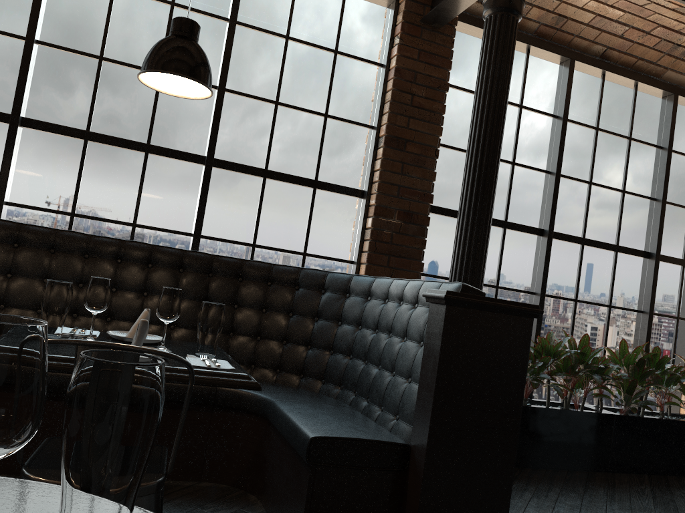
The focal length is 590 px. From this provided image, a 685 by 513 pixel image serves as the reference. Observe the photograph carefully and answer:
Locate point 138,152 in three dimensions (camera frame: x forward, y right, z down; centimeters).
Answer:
(407, -140, -71)

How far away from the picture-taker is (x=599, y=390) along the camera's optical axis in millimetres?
4945

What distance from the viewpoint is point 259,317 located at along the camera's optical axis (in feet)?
12.0

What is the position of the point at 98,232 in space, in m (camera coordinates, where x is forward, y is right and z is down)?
(3.98, -1.64, -0.16)

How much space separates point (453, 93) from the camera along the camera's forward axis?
193 inches

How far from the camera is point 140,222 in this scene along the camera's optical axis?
4.07 m

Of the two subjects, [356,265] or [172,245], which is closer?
[172,245]

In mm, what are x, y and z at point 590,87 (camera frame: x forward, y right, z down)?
(5384, 2250, -1539)

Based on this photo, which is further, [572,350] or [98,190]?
[572,350]

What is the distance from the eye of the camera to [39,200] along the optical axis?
3.86 meters

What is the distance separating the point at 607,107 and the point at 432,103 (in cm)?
193

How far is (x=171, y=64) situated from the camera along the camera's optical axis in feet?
7.17

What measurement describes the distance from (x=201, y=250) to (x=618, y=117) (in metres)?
3.98

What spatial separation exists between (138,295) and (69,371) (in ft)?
5.70

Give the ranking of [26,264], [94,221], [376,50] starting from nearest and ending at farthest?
[26,264]
[94,221]
[376,50]

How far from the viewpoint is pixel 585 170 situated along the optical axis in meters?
5.36

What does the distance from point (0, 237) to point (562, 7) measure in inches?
175

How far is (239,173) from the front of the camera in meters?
4.30

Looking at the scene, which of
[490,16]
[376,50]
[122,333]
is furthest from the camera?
[376,50]

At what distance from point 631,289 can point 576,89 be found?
192 centimetres

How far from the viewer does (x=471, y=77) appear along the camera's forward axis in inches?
196

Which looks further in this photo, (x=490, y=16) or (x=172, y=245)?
(x=172, y=245)

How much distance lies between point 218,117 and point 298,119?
616 millimetres
